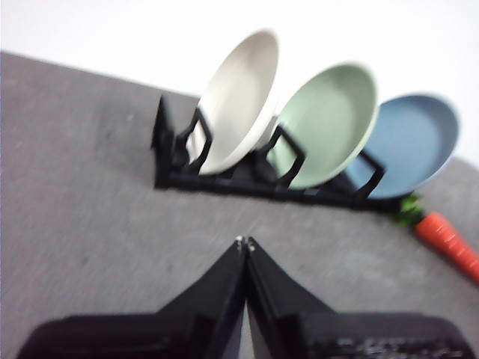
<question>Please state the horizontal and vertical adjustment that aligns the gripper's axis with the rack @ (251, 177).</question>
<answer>right: 1.0 centimetres, down: 10.3 centimetres</answer>
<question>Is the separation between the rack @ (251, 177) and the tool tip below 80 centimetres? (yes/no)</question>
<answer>yes</answer>
